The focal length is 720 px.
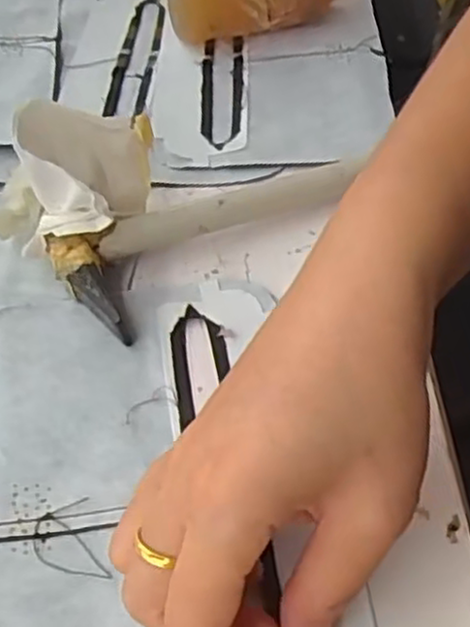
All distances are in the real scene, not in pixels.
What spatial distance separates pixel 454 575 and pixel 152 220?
0.619 ft

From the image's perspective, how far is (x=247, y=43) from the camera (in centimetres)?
44.1

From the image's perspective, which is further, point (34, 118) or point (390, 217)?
point (34, 118)

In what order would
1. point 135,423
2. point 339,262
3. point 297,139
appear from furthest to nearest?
point 297,139
point 135,423
point 339,262

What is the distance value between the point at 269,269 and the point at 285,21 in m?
0.183

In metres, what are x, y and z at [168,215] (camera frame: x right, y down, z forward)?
(-0.030, -0.044, 0.326)

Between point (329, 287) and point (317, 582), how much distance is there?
0.275 ft

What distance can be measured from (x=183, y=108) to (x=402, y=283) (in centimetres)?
23.9

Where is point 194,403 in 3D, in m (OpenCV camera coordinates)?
(-0.016, 0.036, 0.284)

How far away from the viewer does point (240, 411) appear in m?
0.195

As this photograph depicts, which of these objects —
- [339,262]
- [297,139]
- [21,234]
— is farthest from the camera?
[297,139]

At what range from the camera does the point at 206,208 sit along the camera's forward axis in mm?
327

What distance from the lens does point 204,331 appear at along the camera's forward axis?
0.993 feet

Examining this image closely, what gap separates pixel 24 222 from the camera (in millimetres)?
322

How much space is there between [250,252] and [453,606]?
17.2 centimetres

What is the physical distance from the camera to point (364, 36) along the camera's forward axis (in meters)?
0.443

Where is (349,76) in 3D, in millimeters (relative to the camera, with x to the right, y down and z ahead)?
(64, -135, 422)

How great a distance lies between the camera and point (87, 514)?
0.248m

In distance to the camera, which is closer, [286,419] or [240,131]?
[286,419]

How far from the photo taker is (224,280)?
322 millimetres

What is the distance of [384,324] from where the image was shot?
0.197m

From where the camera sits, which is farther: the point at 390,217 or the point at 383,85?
the point at 383,85

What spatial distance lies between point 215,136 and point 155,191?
0.165 feet
